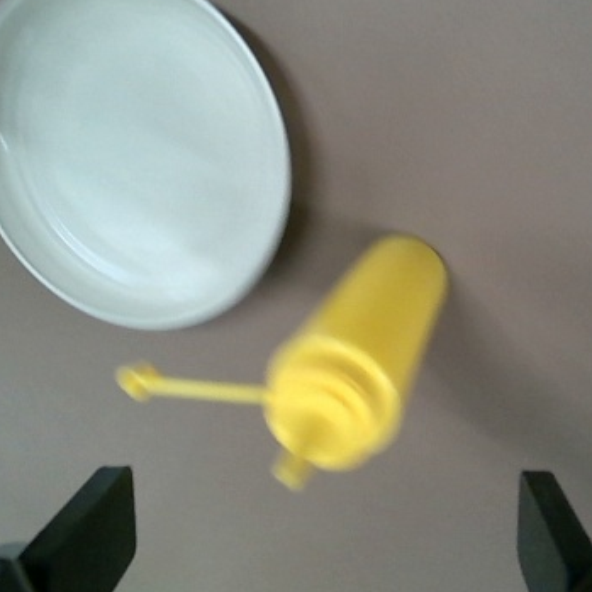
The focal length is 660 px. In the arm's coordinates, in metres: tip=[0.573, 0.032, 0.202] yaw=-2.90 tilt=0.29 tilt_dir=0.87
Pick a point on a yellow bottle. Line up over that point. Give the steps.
Yellow bottle: at (340, 379)
Spot straight below the gripper: (432, 271)
Offset right in the picture ≈ -0.015 m
Offset up in the picture ≈ -0.002 m
Picture right, in the arm's axes = (cos(yaw), sin(yaw)) = (cos(-2.90), sin(-2.90)) = (-0.971, -0.239)
Picture up, in the arm's axes = (-sin(yaw), cos(yaw)) = (0.239, -0.971)
Move = offset right · picture right + offset up · picture up = -0.015 · (-0.971, -0.239) + (-0.002) · (0.239, -0.971) = (0.014, 0.006) m
New position = tip + move = (0.573, 0.032) + (0.014, 0.006) = (0.587, 0.038) m
Distance to move = √(0.014² + 0.006²) = 0.015 m
Lined up before moving (within 0.02 m)? 0.015 < 0.02, so yes
